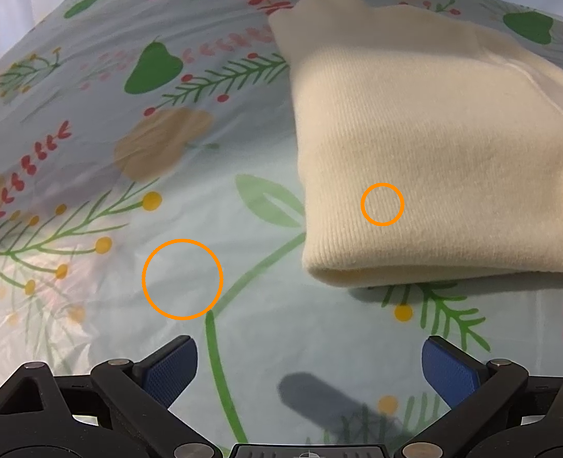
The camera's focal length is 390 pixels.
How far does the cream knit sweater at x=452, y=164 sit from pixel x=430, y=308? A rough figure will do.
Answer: Approx. 75 millimeters
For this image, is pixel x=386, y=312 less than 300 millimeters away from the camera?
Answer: Yep
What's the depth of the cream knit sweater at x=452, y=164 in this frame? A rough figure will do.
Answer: Approx. 181 millimeters
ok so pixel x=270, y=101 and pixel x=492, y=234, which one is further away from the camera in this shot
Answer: Pixel x=270, y=101
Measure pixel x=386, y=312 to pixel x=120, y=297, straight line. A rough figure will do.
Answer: Approx. 150 millimeters
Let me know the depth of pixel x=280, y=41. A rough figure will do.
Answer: Approx. 302 millimeters
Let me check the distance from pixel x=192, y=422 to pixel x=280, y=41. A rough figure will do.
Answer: Approx. 288 millimeters
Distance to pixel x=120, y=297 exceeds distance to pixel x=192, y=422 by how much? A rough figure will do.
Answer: Approx. 39 millimeters
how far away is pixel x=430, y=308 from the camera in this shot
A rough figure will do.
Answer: Approx. 189 millimeters
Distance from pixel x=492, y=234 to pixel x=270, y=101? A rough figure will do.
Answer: Approx. 188 millimeters
